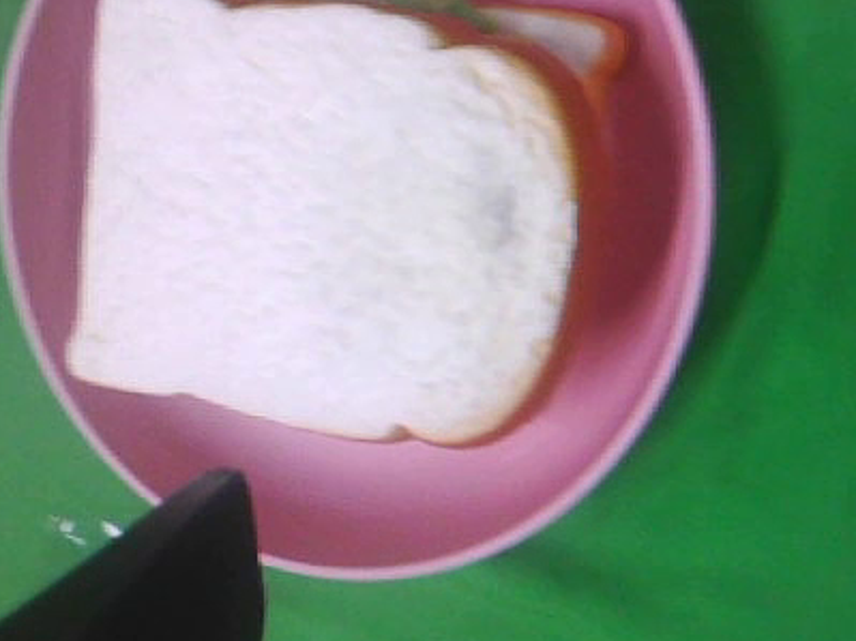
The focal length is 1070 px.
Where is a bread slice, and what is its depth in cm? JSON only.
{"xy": [333, 200], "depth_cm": 24.4}
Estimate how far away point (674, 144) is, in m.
0.259
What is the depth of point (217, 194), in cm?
25.4
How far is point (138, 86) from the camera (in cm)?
25.7
